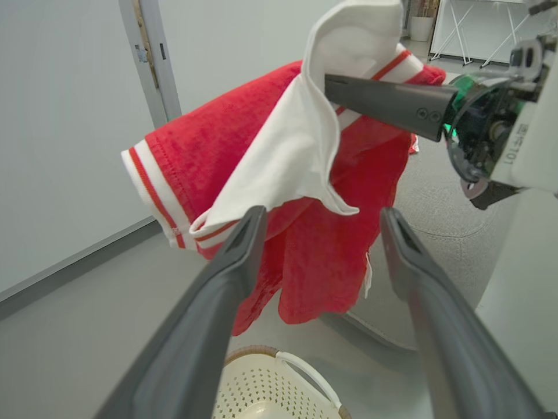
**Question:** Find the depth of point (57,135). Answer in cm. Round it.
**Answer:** 62 cm.

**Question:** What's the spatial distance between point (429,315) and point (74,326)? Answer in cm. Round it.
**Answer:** 82 cm.

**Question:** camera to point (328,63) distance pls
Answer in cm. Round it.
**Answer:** 14 cm.

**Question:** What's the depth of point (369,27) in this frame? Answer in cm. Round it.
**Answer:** 12 cm.

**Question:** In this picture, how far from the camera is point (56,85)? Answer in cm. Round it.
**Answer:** 59 cm.

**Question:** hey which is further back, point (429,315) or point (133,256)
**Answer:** Point (133,256).

